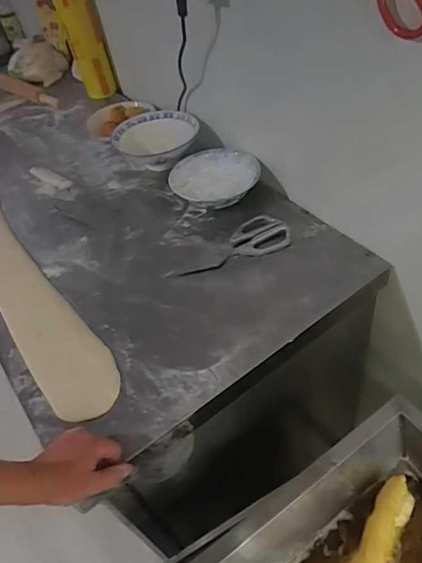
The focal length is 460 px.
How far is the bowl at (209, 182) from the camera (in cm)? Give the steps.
Edge pixels: (167, 178), (260, 178)
True size across the view ≈ 19.3 cm
Size in pixels = 260 - 167 = 93 px
Depth = focal length · true size / size in pixels = 460 · 19.3 / 93 = 95.5 cm
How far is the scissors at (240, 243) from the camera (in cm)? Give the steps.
Edge pixels: (166, 273), (291, 237)
True size across the view ≈ 24.0 cm
Size in pixels = √((291 - 166)² + (273 - 237)²) = 130 px
Depth = focal length · true size / size in pixels = 460 · 24.0 / 130 = 84.9 cm
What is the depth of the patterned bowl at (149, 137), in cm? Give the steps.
Edge pixels: (110, 139), (195, 139)
True size across the view ≈ 18.4 cm
Size in pixels = 195 - 110 = 85 px
Depth = focal length · true size / size in pixels = 460 · 18.4 / 85 = 99.6 cm
